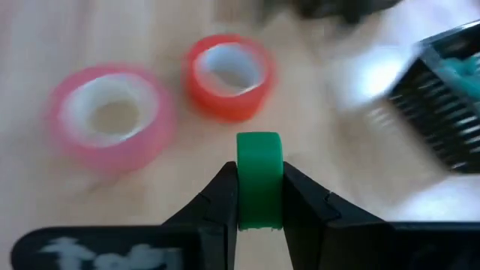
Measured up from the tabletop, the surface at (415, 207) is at 0.000 meters.
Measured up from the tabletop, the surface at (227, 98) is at 0.024 meters.
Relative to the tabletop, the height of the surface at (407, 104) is 0.016 meters.
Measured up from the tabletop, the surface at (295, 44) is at 0.000 meters.
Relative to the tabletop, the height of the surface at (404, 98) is 0.017 meters.
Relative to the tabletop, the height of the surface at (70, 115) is 0.024 meters.
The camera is 0.151 meters above the tabletop.
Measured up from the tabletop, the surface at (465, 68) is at 0.025 meters.
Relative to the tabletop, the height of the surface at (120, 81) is 0.022 meters.
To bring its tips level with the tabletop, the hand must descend 0.049 meters.
